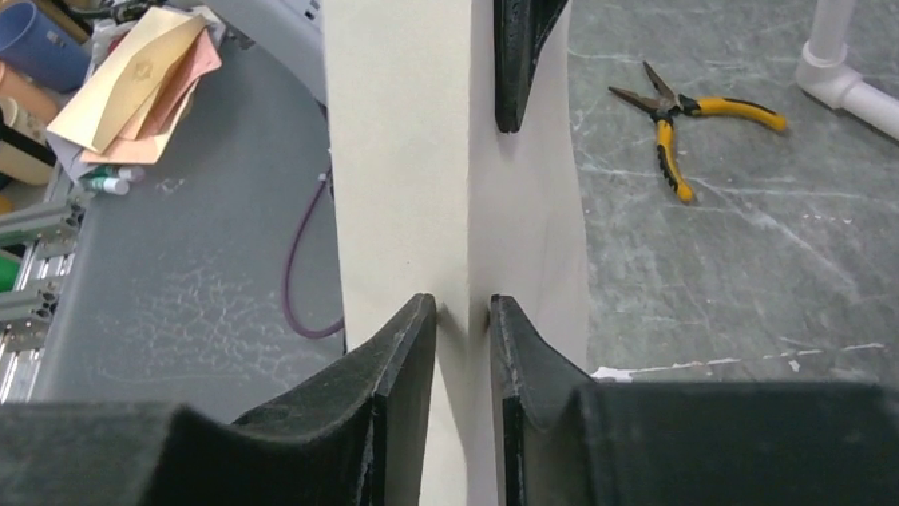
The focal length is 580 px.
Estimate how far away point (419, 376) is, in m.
0.110
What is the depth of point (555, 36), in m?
0.180
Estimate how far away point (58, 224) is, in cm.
71.6
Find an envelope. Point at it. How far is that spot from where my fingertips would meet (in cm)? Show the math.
Where the fingertips would meet: at (462, 308), depth ≈ 14.9 cm
Envelope: at (110, 98), depth ≈ 69.0 cm
Forward = object depth − fingertip depth = 69.0 − 14.9 = 54.1 cm
Right of the fingertips ≈ -44.4 cm
Down from the fingertips ≈ -18.3 cm
Straight-line distance = √(forward² + right² + down²) = √(54.1² + (-44.4)² + (-18.3)²) = 72.3 cm
